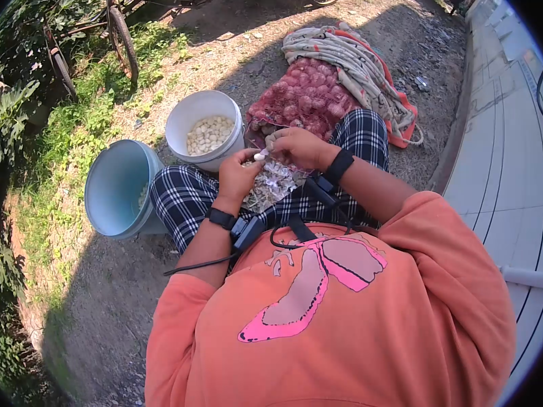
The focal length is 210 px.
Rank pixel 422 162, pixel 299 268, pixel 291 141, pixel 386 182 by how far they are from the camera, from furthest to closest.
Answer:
pixel 422 162 > pixel 291 141 > pixel 386 182 > pixel 299 268

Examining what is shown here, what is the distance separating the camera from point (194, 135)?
2.526ft

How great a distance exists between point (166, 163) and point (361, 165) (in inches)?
33.03

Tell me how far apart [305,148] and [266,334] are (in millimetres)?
281

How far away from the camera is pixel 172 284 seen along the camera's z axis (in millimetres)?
277

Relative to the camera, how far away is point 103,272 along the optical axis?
0.765m

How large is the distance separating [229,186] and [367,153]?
290 millimetres

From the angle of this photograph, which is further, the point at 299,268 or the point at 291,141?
the point at 291,141

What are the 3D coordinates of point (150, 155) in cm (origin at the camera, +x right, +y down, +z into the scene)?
(-34.6, -13.8, 51.9)

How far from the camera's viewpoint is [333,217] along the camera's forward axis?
16.37 inches

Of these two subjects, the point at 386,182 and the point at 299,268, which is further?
the point at 386,182

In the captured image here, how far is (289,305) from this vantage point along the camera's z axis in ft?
0.690

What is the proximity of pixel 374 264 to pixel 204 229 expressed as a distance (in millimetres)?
262

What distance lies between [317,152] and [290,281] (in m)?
0.213

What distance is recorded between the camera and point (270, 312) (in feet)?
0.660

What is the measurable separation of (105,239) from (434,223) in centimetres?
122.3

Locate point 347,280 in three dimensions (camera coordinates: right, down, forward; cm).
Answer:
(7.7, 7.7, 19.2)

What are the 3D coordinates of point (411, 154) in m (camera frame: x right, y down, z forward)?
(0.675, -0.230, 0.819)

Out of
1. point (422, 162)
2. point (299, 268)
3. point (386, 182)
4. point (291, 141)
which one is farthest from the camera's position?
point (422, 162)

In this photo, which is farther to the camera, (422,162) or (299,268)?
(422,162)

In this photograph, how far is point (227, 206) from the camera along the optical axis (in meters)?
0.356

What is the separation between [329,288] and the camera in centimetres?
19.9

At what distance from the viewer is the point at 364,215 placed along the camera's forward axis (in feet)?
1.279
